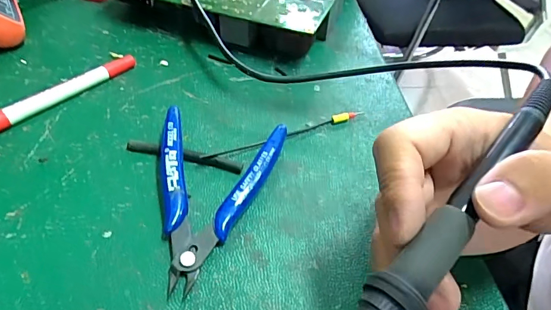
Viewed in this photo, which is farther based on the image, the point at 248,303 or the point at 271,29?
the point at 271,29

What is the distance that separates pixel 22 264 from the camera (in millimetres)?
209

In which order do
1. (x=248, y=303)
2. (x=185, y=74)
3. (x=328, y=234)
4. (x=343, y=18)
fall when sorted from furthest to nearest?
(x=343, y=18), (x=185, y=74), (x=328, y=234), (x=248, y=303)

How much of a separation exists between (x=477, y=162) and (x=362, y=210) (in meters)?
0.080

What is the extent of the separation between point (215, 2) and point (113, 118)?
132 mm

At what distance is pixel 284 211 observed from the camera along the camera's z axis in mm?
246

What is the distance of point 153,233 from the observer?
0.744 feet

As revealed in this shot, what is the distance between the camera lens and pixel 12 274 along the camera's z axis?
20.5 cm

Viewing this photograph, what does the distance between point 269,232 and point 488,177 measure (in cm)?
11.8

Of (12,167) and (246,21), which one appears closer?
(12,167)

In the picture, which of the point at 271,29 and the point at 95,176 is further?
the point at 271,29

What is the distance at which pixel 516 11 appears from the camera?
1296 millimetres

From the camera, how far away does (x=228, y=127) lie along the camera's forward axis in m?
0.291

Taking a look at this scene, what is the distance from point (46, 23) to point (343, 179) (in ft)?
0.982

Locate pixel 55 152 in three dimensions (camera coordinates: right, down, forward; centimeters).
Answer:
(-13.7, -0.2, 26.2)

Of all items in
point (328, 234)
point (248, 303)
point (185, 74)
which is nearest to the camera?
point (248, 303)

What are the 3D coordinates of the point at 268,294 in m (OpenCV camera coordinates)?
(-0.003, 0.069, 0.208)

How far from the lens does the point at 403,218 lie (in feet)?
0.508

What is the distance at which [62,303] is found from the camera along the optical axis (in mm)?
196

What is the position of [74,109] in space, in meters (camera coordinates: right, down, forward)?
(-0.140, -0.031, 0.293)

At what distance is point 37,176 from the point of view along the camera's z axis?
24.8 cm

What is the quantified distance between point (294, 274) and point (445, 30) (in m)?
1.170

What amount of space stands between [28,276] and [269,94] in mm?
196
